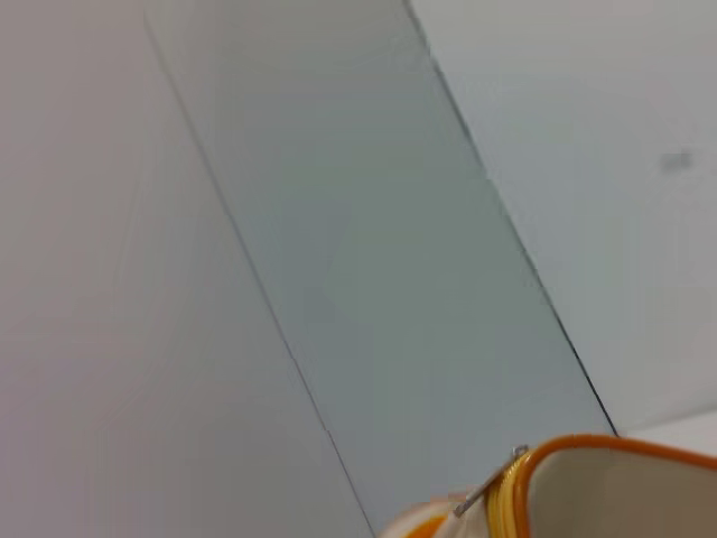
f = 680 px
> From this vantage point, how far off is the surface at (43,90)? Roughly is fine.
I'd say 19 inches.
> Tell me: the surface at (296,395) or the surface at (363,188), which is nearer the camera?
Closer: the surface at (296,395)
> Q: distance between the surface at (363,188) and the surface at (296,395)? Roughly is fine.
I get 8 inches.
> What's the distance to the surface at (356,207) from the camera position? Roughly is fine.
It's 24 inches away.
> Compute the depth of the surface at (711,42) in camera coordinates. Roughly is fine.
Its depth is about 25 inches.
